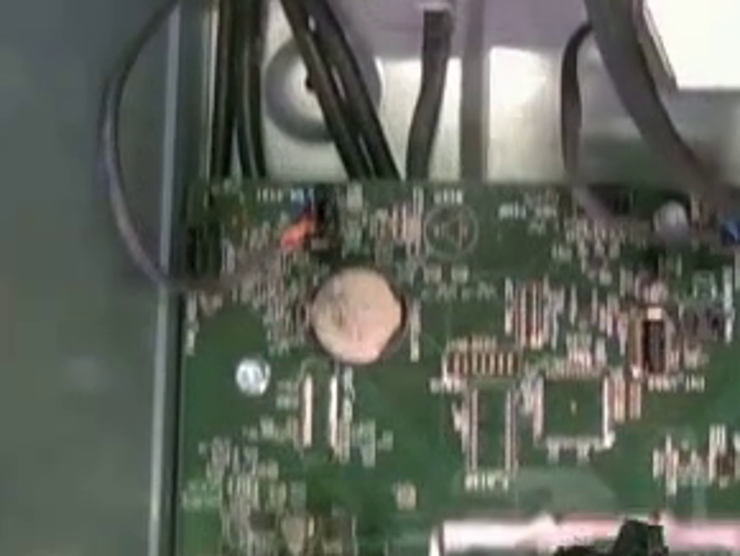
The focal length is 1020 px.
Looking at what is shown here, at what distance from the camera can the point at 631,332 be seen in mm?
228

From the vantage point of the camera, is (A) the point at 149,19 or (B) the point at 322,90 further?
(B) the point at 322,90

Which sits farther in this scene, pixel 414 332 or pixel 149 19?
pixel 414 332

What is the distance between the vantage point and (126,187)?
215 mm

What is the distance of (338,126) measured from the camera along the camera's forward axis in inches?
9.69

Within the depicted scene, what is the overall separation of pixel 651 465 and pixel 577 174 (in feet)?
0.226

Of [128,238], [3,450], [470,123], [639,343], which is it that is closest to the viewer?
[3,450]

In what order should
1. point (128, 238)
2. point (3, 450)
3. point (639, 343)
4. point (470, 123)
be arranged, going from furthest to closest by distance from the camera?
point (470, 123), point (639, 343), point (128, 238), point (3, 450)

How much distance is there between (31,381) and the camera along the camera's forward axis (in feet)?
0.596

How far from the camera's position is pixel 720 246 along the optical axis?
0.224 metres

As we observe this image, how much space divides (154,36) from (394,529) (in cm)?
12.1

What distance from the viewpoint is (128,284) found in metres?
0.219

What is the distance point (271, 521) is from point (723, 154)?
0.136m

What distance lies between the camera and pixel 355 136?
24.7 cm

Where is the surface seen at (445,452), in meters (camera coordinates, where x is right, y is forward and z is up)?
(0.018, 0.236, -0.039)

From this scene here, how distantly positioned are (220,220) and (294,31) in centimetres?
4.9

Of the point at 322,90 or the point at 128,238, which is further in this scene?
the point at 322,90

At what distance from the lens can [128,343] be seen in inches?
8.70

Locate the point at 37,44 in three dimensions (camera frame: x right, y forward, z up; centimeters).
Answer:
(-5.5, 17.5, 3.9)

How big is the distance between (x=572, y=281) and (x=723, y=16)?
0.095m

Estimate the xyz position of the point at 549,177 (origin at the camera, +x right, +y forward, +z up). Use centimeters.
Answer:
(4.4, 24.3, 2.5)

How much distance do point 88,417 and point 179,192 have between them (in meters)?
0.059

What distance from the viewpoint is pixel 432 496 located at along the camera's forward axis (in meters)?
0.236
